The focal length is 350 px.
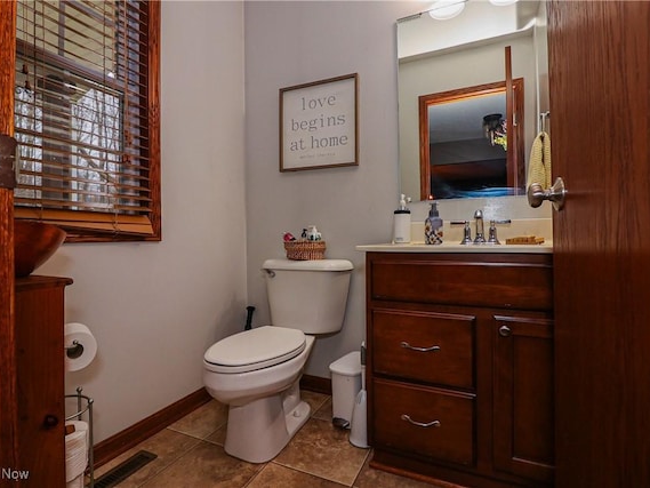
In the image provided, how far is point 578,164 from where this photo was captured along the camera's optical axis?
67cm

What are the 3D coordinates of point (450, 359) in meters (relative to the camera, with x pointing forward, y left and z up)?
(1.18, -0.43, -0.39)

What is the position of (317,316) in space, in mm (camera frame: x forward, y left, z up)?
(1726, 38, -357)

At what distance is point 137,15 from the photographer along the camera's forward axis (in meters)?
1.54

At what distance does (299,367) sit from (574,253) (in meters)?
1.06

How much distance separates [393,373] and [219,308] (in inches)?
43.0

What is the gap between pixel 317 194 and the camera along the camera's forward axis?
77.1 inches

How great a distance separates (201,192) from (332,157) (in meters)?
0.73

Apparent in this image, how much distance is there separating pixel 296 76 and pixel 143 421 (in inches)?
75.3

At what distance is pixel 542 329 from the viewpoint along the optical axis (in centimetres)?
105

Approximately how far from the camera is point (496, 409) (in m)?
1.11

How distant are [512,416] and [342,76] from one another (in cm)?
173

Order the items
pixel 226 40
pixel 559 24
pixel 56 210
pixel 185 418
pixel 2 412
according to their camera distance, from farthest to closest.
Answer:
pixel 226 40 > pixel 185 418 > pixel 56 210 > pixel 559 24 > pixel 2 412

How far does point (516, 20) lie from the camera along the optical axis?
1.54 meters

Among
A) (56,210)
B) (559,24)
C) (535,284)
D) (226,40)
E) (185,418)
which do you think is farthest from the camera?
(226,40)

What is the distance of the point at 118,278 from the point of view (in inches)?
57.0

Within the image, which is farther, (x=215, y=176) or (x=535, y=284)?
(x=215, y=176)

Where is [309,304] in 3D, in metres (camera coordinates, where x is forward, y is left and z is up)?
(1.73, 0.08, -0.30)

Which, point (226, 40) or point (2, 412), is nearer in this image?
point (2, 412)

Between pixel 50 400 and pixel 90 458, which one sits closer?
pixel 50 400

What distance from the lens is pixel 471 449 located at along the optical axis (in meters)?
1.15

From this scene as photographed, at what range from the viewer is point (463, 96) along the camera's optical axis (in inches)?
64.6

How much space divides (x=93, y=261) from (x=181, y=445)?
852 millimetres
